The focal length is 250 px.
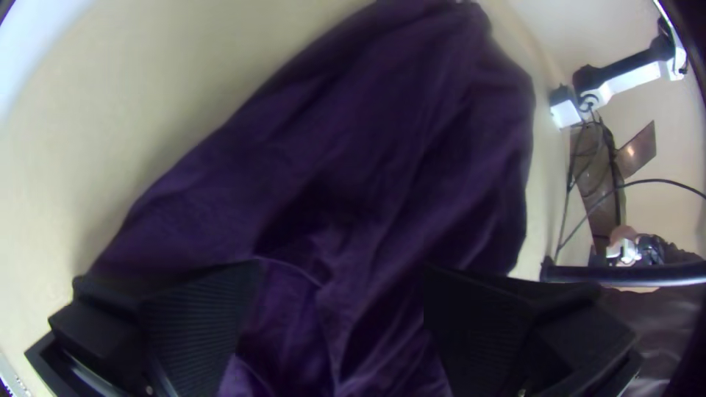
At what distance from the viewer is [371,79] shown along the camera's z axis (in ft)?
0.629

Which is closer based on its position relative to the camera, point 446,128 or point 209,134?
point 209,134

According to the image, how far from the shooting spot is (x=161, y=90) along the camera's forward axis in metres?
0.156

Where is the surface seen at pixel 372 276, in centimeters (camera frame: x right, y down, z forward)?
(2.7, 5.3, 18.0)

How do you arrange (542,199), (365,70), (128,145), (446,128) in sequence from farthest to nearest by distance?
(542,199)
(446,128)
(365,70)
(128,145)

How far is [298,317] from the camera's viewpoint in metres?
0.156

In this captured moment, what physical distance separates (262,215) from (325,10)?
219 millimetres

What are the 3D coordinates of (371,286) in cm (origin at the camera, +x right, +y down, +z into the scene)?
(2.6, 6.1, 17.9)

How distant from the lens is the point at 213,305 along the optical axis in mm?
69

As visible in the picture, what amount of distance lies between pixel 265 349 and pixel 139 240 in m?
0.109

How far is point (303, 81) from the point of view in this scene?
175 millimetres

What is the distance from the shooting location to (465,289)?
0.068 metres

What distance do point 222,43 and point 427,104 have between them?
193 mm

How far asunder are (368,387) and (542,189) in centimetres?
35.9

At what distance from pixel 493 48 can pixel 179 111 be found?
410 millimetres

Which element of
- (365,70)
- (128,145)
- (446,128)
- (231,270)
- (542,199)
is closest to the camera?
(231,270)

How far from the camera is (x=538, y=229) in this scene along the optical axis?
0.915 ft

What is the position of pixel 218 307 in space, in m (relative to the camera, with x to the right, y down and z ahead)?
(-0.038, 0.034, 0.072)

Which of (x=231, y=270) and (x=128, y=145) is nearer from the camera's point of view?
(x=231, y=270)

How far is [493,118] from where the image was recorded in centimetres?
23.6

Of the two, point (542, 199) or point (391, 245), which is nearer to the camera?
point (391, 245)

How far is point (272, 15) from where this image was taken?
191 mm

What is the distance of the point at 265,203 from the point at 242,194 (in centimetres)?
1.6
